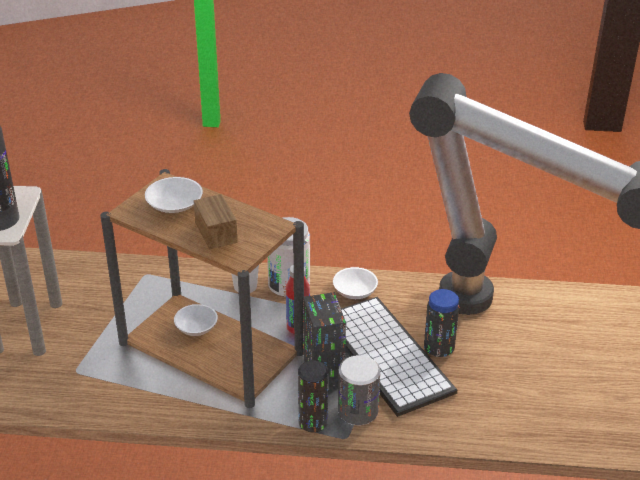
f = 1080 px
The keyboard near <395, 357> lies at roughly 2.07 meters from the camera.
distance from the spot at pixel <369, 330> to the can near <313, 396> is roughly 0.29 meters
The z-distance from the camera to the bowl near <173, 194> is 1.98 meters.
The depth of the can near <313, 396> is 1.88 meters.
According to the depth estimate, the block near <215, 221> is 1.84 meters from the camera.
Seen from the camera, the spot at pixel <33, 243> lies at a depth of 3.74 meters.
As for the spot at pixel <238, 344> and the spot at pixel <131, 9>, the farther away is the spot at pixel <131, 9>.
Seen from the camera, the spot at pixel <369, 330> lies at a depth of 2.13 meters.
